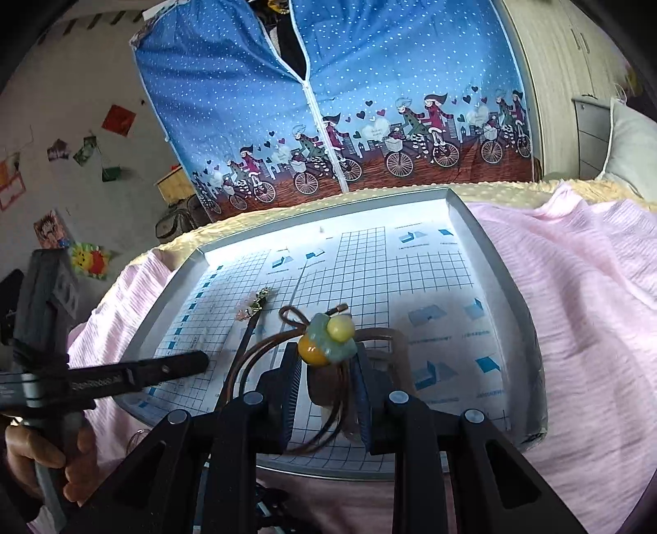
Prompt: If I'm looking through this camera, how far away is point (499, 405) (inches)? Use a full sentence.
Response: From the viewpoint of this photo, point (499, 405) is 4 inches away.

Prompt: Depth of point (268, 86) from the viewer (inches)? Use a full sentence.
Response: The camera is separated from point (268, 86) by 27 inches.

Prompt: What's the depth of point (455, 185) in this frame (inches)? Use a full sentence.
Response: Point (455, 185) appears at a camera distance of 13 inches.

